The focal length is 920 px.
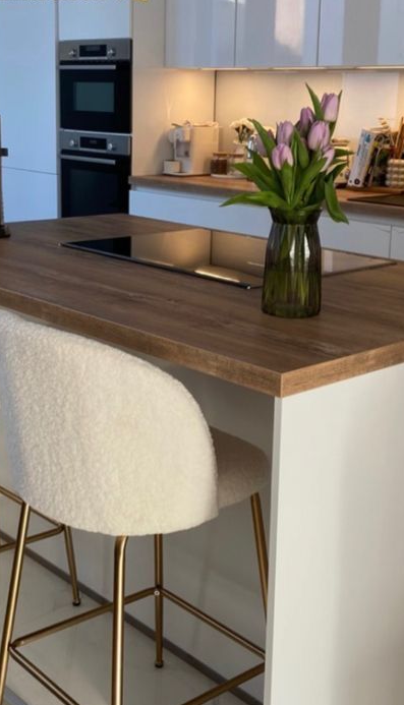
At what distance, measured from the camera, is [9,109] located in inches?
209

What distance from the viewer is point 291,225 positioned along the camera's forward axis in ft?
5.28

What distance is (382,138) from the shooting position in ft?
13.2

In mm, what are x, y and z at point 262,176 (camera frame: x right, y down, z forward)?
(105, -307, 1582)

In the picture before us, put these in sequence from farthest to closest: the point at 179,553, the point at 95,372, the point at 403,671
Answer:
the point at 179,553, the point at 403,671, the point at 95,372

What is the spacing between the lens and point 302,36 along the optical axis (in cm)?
398

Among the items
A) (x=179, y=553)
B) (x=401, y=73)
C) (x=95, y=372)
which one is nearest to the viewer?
(x=95, y=372)

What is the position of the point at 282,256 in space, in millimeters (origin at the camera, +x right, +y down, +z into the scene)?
(145, -172, 1640)

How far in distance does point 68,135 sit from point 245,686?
348cm

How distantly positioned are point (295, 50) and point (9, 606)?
297cm

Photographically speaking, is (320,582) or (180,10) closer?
(320,582)

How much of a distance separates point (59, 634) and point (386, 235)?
1956mm

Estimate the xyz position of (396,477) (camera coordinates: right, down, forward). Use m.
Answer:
(0.34, 0.22, 1.65)

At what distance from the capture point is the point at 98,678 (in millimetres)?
2191

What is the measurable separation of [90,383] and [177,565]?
0.92 meters

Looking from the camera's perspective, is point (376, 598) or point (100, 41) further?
point (100, 41)

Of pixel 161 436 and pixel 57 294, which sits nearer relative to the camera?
pixel 161 436

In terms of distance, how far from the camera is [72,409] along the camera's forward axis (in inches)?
59.1

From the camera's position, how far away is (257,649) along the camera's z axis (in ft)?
6.45

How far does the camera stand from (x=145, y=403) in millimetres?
1448

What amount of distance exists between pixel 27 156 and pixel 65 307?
371cm

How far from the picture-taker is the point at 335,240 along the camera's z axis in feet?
12.3

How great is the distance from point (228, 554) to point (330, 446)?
698mm
